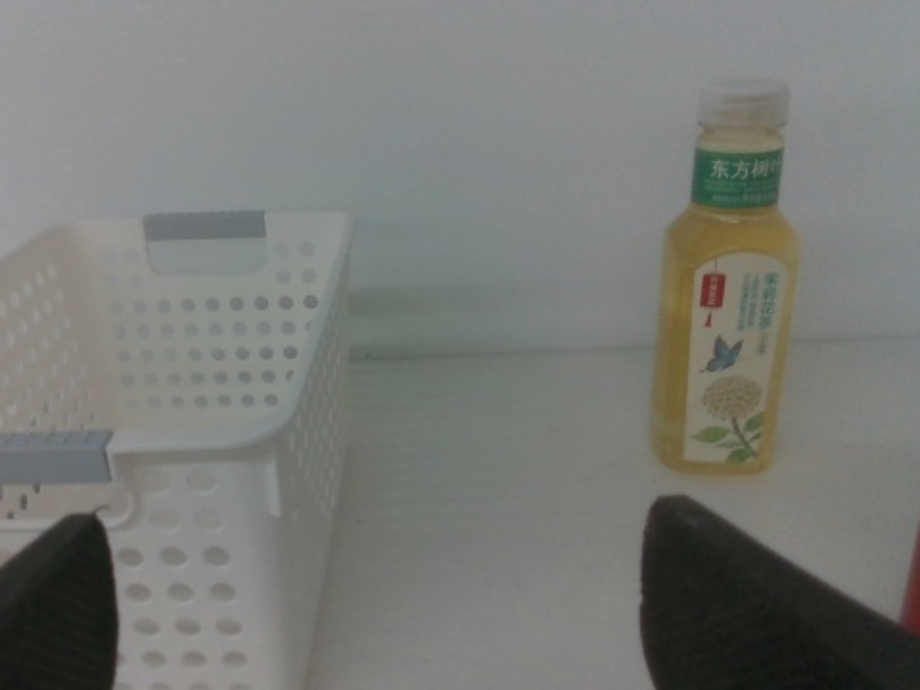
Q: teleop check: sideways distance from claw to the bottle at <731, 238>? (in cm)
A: right: 18.3 cm
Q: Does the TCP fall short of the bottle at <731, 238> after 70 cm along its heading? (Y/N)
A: N
